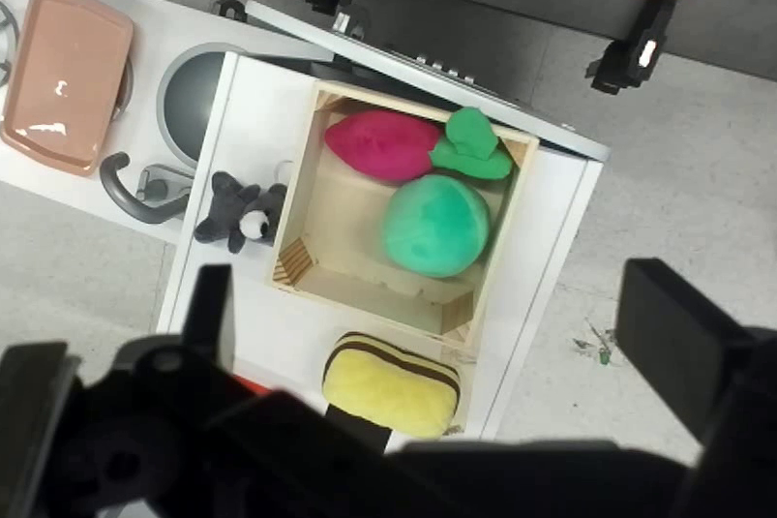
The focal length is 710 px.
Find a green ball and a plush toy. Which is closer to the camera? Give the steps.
Green ball: pixel (436, 226), depth ~ 41.2 cm
Plush toy: pixel (393, 392), depth ~ 45.4 cm
Compare the depths: 41.2 < 45.4
Closer to the camera: green ball
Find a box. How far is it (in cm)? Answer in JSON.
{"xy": [342, 224], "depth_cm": 49.3}
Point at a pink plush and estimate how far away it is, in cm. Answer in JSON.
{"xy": [383, 145], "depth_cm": 41.9}
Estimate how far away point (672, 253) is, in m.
1.177
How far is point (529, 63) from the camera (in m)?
1.181
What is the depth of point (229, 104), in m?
0.503
